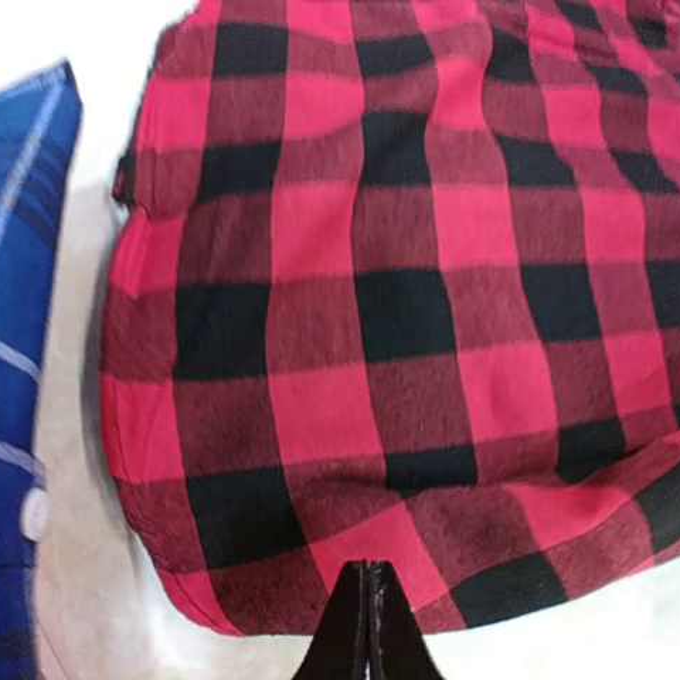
Tell me whether the plaid cloth at pixel 462,308 is left or right of the end effector.
=> right
I want to know how far the plaid cloth at pixel 462,308 is from the camera.
=> about 8 in
